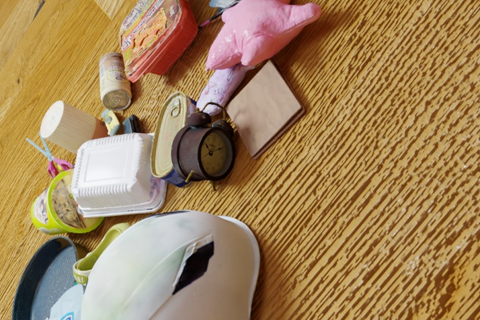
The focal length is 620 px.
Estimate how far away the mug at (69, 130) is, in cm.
119.5
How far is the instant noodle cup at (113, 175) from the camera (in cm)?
100.0
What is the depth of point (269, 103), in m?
0.847
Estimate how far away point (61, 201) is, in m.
1.042
